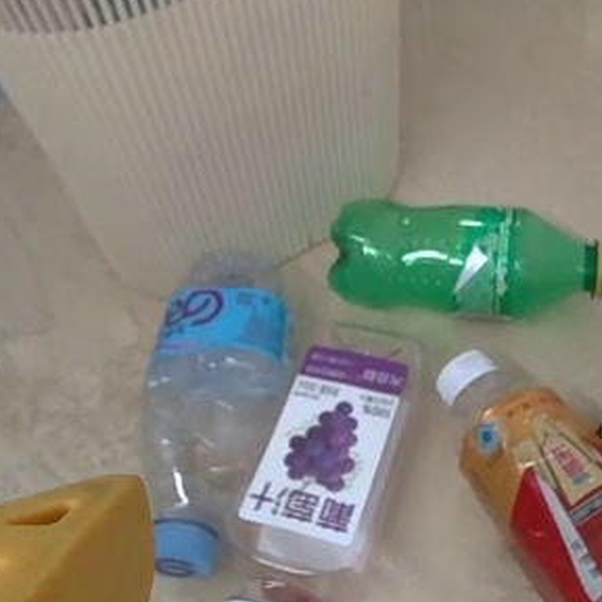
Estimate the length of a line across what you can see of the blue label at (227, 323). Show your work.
Real size ≈ 6.4 cm
Edges: (165, 321), (288, 325)
Apparent size = √((288 − 165)² + (325 − 321)²) = 123 px
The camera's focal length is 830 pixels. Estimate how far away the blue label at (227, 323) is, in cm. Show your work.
Distance = focal length × real size / apparent size = 830 × 6.4 / 123 = 43.2 cm
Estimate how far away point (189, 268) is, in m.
0.463
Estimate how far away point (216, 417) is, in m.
0.397
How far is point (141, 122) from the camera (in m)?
0.385
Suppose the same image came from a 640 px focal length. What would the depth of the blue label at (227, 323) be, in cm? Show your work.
Distance = focal length × real size / apparent size = 640 × 6.4 / 123 = 33.3 cm
